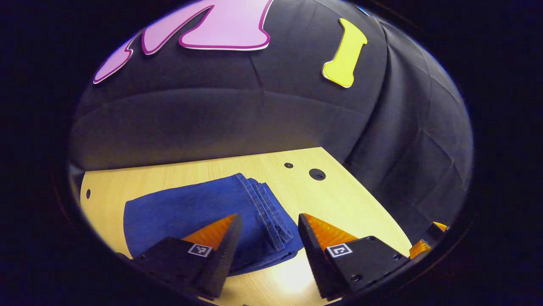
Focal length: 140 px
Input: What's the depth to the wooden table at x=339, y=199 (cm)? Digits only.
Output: 34.1
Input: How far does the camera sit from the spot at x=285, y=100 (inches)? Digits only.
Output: 12.0
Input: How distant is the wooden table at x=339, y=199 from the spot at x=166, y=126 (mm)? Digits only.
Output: 500
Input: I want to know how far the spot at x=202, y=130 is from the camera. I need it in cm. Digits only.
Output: 29.0
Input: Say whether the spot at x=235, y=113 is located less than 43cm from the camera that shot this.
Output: yes
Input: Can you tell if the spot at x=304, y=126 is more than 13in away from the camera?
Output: yes
